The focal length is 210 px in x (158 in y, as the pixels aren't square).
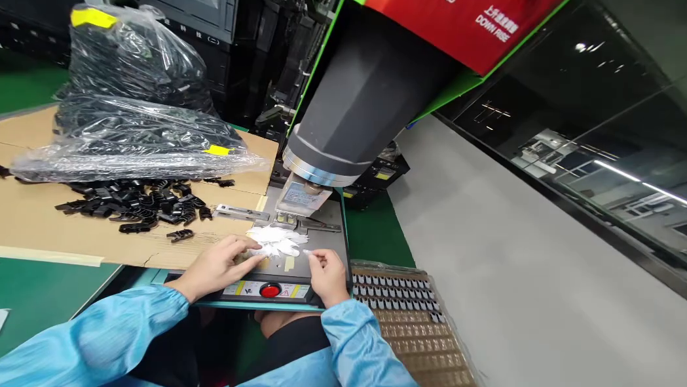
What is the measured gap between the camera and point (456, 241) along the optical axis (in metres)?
1.755

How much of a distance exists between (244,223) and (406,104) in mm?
465

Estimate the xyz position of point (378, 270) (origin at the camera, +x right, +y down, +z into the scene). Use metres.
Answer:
(0.150, 0.441, 0.868)

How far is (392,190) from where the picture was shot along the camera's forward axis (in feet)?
9.102

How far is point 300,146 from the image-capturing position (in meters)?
0.313

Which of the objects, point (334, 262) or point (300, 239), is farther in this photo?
point (300, 239)

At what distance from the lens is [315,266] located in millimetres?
414

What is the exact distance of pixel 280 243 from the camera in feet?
1.581

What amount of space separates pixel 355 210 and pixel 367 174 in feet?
1.683

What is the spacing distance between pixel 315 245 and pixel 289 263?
96 millimetres

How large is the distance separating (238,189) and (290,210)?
26.5 centimetres

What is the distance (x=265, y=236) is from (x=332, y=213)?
0.273 m

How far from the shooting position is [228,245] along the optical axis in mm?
347

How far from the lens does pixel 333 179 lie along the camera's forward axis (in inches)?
14.54

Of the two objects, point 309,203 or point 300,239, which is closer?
point 309,203

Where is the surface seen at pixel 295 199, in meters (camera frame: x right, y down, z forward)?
(-0.098, 0.018, 0.419)

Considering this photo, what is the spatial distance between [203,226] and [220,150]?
0.278 m

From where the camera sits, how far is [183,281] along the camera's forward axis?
1.005ft

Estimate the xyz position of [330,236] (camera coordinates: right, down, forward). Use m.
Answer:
(-0.037, 0.166, 0.594)

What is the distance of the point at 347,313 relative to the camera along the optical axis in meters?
0.348
